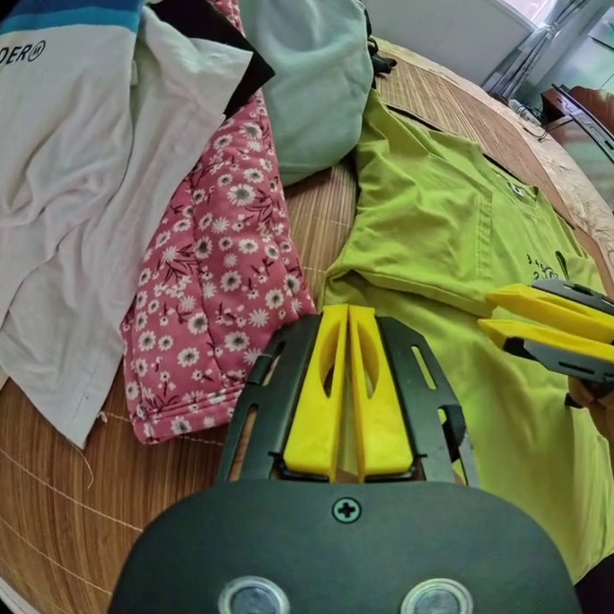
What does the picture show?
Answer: Black grippers with yellow fingers are over a bamboo-like mat with a lime green shirt, a white garment, a pink floral cloth and a pale green item on it.
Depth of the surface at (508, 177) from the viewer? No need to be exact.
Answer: 0.42 m.
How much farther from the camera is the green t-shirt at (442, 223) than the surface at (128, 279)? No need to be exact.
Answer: 0.11 m.
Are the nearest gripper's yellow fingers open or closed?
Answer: Nearly closed
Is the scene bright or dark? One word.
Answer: Bright
